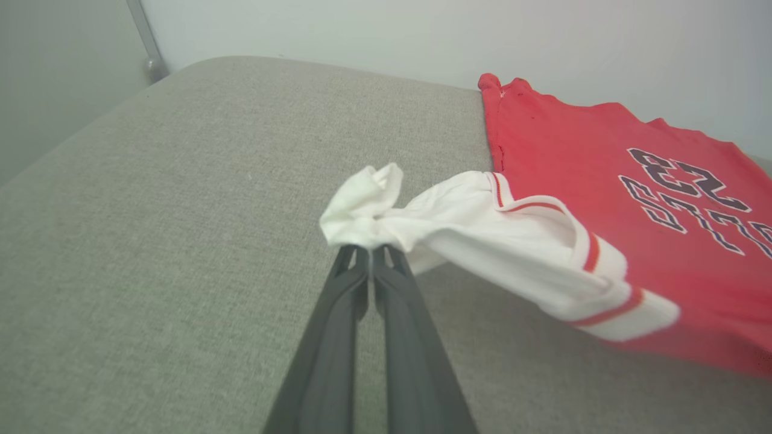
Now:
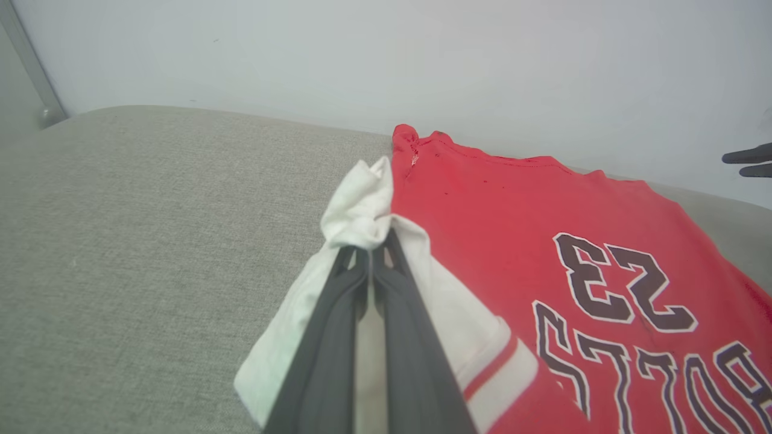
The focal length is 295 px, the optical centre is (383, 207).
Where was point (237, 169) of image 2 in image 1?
[356, 112]
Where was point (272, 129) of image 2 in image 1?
[372, 79]
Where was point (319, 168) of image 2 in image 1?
[426, 115]
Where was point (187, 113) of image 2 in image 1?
[293, 62]
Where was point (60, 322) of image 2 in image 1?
[252, 218]
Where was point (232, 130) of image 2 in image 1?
[339, 79]
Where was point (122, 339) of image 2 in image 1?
[305, 234]
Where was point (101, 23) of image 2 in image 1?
out of view
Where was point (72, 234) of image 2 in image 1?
[239, 156]
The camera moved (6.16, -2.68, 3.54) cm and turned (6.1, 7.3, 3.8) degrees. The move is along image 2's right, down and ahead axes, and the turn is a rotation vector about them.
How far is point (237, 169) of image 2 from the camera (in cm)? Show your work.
In image 1: (356, 112)
Lens distortion: small
Corrected for the turn = (356, 112) rotated by (-6.1, -7.3, -3.8) degrees = (314, 147)
Shift in x = 314 − 237 = 77 px
Pixels from centre = 314 − 383 = -69 px
Depth = (focal length × move right − pixels from centre × move ahead) ÷ shift = (295 × 6.16 − (-69) × 3.54) ÷ 77 = (1817.2 − (-244.26)) ÷ 77 = 2061.46 ÷ 77 = 26.8 cm
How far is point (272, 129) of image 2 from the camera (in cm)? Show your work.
In image 1: (372, 79)
Lens distortion: small
Corrected for the turn = (372, 79) rotated by (-6.1, -7.3, -3.8) degrees = (328, 115)
Shift in x = 328 − 272 = 56 px
Pixels from centre = 328 − 383 = -55 px
Depth = (focal length × move right − pixels from centre × move ahead) ÷ shift = (295 × 6.16 − (-55) × 3.54) ÷ 56 = (1817.2 − (-194.7)) ÷ 56 = 2011.9 ÷ 56 = 35.9 cm
